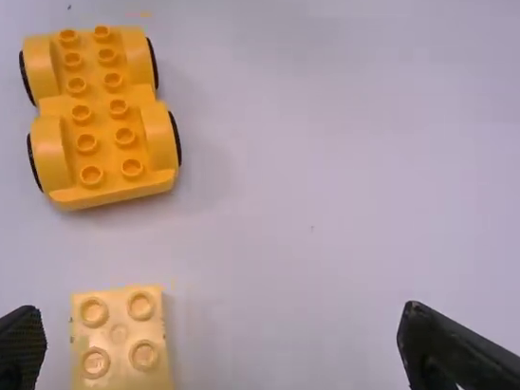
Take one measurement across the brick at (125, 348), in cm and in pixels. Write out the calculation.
Physical size ≈ 3.2 cm
Edge pixels: (70, 349), (167, 348)
Size in the image = √((167 − 70)² + (349 − 348)²) = 97 px
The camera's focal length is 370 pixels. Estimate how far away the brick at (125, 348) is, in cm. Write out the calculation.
Depth = focal length × physical size ÷ size in the image = 370 × 3.2 ÷ 97 = 12.2 cm
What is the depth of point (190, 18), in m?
0.232
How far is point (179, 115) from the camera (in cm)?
19.7
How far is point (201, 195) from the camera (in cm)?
17.8
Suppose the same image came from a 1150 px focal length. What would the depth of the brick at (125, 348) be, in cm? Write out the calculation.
Depth = focal length × physical size ÷ size in the image = 1150 × 3.2 ÷ 97 = 37.9 cm
